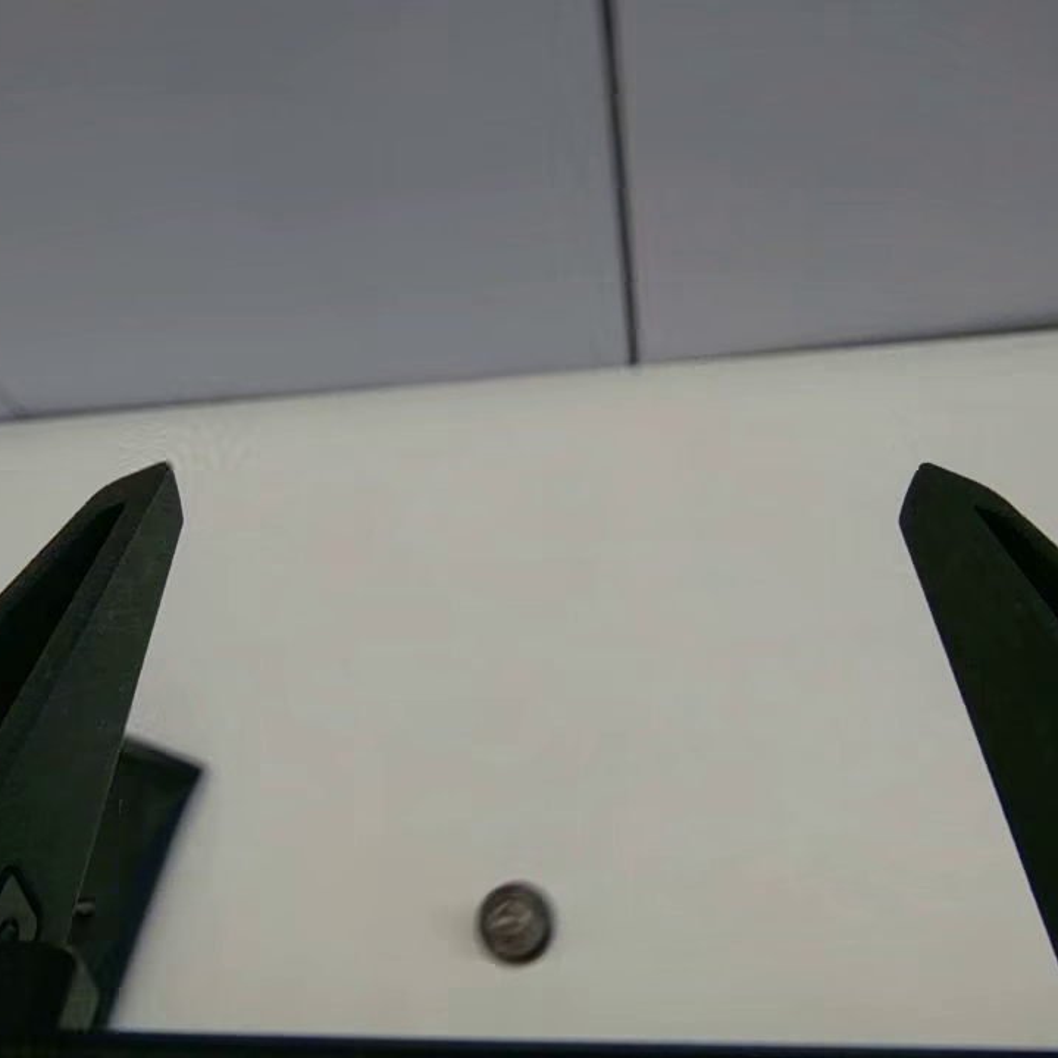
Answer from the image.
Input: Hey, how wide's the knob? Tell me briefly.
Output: Around 3.3 cm, I'd say.
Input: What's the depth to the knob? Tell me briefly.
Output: Maybe 42.1 cm.
